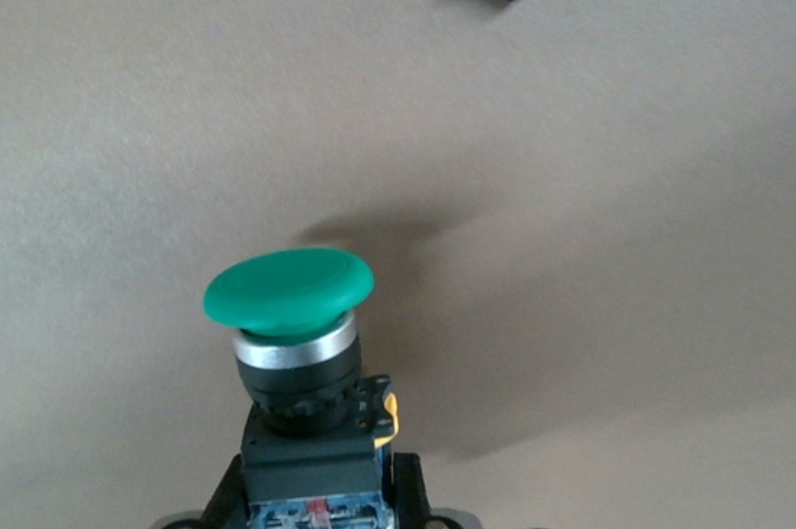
* **the glossy domed green button length (m):** 0.039
* **range to the glossy domed green button (m):** 0.122
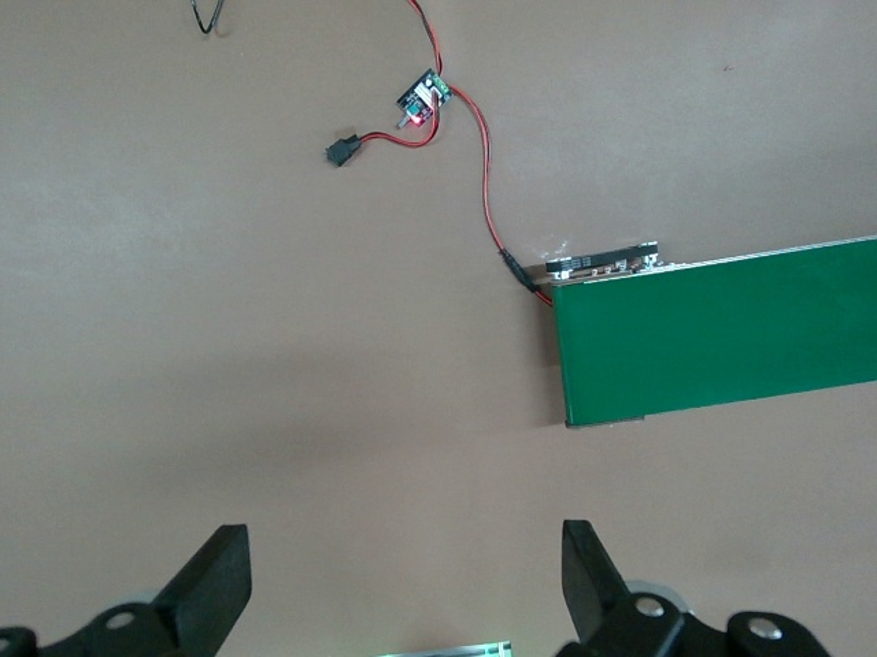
* **the small circuit board at (430, 89) length (m):** 0.062
* **range to the small circuit board at (430, 89) (m):** 0.553
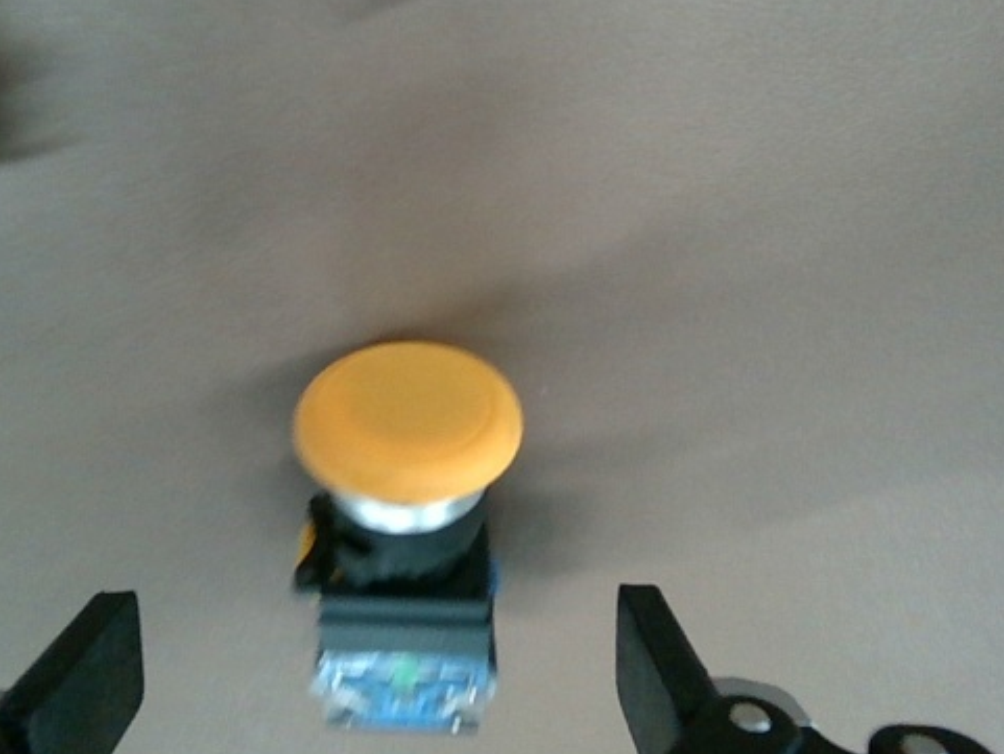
* **range to the yellow-capped button at (412, 422) (m):** 0.137
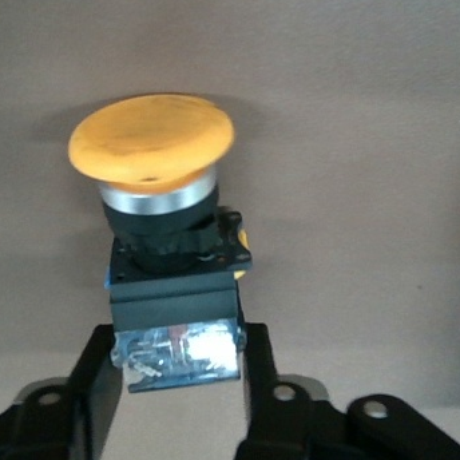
* **range to the yellow-orange-capped button at (143, 145) (m):** 0.116
